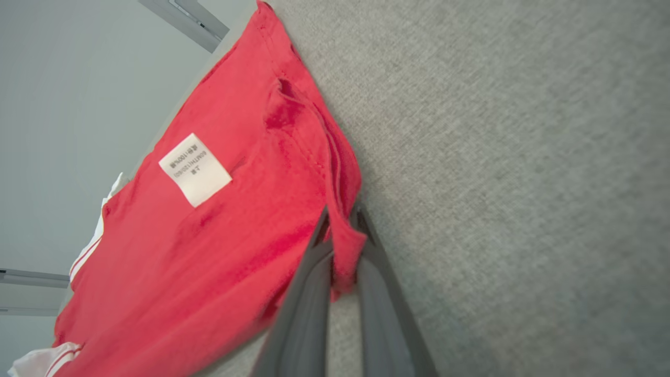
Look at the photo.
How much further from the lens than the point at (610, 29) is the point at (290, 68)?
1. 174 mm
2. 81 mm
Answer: 2
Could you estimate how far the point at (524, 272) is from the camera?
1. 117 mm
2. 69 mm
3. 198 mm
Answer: 2
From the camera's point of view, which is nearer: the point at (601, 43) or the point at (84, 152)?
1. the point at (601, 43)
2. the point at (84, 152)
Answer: 1
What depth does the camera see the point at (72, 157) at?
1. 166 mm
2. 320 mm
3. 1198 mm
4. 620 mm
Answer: 4
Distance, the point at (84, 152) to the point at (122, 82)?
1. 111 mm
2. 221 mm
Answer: 2
